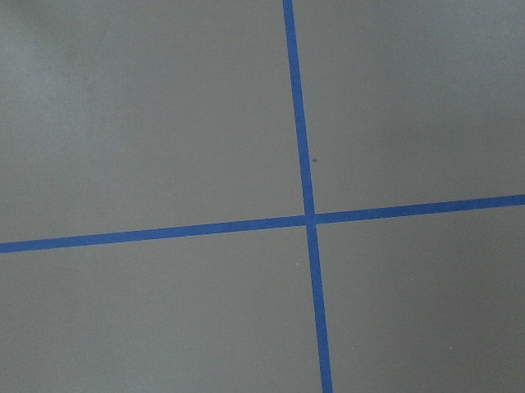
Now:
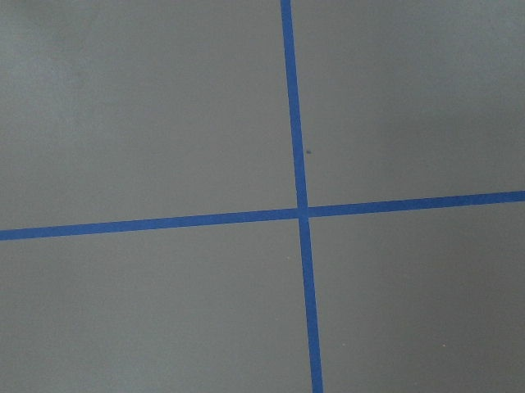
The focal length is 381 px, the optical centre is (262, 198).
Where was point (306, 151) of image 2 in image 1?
[312, 159]
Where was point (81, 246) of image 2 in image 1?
[94, 256]
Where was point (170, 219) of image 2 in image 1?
[180, 227]
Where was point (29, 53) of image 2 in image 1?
[41, 69]
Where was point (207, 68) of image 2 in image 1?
[214, 80]
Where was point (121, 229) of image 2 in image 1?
[133, 239]
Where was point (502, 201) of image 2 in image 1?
[504, 204]
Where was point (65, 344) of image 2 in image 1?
[80, 352]
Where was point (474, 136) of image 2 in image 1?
[475, 142]
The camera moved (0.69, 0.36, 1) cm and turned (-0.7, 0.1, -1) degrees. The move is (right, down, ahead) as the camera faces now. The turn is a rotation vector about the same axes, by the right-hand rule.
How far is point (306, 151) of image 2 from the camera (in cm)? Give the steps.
In image 1: (312, 159)
Lens distortion: small
Corrected for the turn = (312, 159) rotated by (0.7, -0.1, 1) degrees = (312, 155)
Parallax in x = 312 − 306 = 6 px, too small to triangulate
Depth by eye ≈ 37.3 cm
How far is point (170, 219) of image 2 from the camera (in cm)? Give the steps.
In image 1: (180, 227)
Lens distortion: small
Corrected for the turn = (180, 227) rotated by (0.7, -0.1, 1) degrees = (179, 221)
Parallax in x = 179 − 170 = 9 px, too small to triangulate
Depth by eye ≈ 37.5 cm
